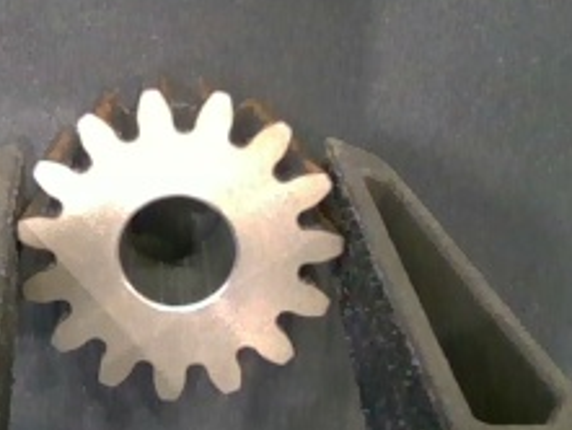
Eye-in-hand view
Looking at this photo, what's the depth of the silvery gear @ (177,244), in centimetres? Answer: 12.4 centimetres
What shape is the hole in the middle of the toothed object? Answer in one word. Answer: Round
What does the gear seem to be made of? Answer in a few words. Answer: Shiny metal
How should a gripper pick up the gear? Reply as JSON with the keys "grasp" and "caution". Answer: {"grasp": "close the jaws on opposite sides of the outer rim", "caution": "grip firmly, as the teeth give an uneven surface and it could slip or turn"}
